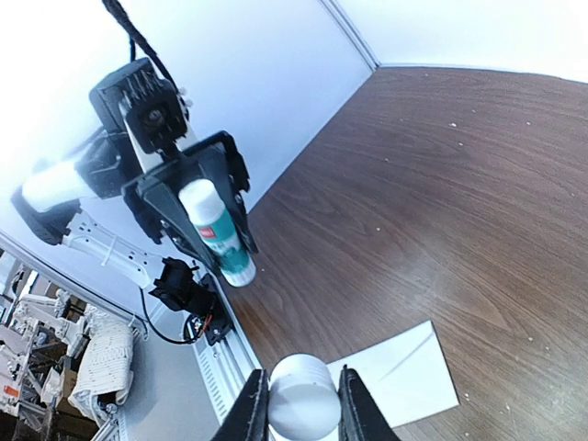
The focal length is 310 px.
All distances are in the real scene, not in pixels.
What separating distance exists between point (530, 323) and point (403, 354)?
0.507 feet

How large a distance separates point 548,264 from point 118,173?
1.582ft

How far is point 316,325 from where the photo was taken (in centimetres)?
44.7

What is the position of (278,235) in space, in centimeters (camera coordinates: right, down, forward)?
(-4.0, 3.5, 63.7)

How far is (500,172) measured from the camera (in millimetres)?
381

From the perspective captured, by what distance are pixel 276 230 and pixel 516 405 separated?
53.5cm

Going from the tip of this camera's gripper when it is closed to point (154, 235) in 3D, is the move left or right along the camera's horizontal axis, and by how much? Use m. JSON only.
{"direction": "left", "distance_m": 0.123}

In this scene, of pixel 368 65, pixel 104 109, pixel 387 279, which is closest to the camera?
pixel 104 109

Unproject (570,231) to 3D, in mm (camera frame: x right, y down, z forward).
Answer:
(323, 16, 272)

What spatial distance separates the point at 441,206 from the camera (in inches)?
16.65

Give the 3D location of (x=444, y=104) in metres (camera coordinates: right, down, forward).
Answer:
(0.285, -0.223, 0.536)

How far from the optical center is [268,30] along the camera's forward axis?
2.243 ft

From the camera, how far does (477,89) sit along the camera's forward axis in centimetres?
49.7

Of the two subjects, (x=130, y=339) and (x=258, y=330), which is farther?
(x=130, y=339)

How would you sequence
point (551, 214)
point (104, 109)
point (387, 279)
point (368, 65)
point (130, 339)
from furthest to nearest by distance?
point (368, 65) > point (130, 339) > point (387, 279) > point (551, 214) > point (104, 109)

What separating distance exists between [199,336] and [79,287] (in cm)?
38.2

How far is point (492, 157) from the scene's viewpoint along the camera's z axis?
0.402 metres

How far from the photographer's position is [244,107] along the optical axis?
2.378 ft

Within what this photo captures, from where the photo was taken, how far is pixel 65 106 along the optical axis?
52.5 centimetres

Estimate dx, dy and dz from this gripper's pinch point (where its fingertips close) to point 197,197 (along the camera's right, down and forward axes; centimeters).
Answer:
(-5.8, -6.6, 7.8)

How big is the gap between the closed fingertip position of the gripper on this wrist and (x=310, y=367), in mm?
7

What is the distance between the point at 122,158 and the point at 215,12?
53.3 centimetres

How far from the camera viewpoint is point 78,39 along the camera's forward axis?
487 millimetres

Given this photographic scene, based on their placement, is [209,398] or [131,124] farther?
[209,398]

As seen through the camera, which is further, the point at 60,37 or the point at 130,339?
the point at 130,339

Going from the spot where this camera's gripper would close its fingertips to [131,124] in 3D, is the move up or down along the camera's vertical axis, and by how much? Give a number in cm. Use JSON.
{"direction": "up", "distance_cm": 11.3}

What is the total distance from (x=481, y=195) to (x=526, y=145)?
0.114m
